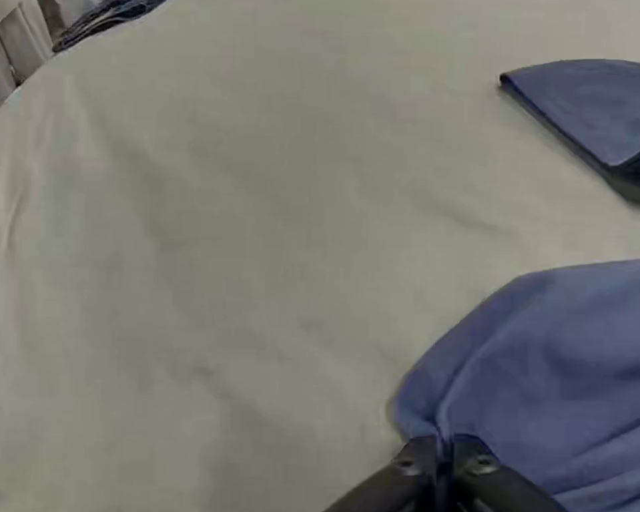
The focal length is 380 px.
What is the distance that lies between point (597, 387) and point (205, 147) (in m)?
0.243

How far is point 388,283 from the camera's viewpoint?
0.144 meters

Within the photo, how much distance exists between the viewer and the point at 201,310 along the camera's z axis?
15.8 cm

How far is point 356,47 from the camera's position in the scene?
0.281 meters

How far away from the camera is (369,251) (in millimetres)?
155

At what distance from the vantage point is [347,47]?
11.13 inches

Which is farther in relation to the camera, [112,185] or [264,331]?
[112,185]

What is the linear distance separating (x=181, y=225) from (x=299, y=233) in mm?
67

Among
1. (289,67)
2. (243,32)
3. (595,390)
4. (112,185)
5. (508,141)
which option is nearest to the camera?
(595,390)

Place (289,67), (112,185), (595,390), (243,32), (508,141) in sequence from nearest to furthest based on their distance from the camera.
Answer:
(595,390) → (508,141) → (112,185) → (289,67) → (243,32)

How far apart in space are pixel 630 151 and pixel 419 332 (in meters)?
0.173

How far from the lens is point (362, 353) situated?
0.130 metres

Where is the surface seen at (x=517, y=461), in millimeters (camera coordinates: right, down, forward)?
(68, 77, 113)

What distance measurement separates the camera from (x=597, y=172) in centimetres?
15.4

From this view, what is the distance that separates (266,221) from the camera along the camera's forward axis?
178mm

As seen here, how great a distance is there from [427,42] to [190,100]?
19.1 centimetres

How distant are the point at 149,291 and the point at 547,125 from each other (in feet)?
0.740

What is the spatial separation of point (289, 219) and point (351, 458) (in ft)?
0.347

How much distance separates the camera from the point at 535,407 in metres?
0.120

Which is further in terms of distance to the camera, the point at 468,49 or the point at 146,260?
the point at 468,49

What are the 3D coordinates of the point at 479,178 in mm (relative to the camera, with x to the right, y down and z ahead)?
(73, -38, 165)

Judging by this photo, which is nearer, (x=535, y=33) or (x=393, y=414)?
(x=393, y=414)

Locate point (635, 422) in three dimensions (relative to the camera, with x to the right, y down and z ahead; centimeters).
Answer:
(12.0, 6.8, 10.3)
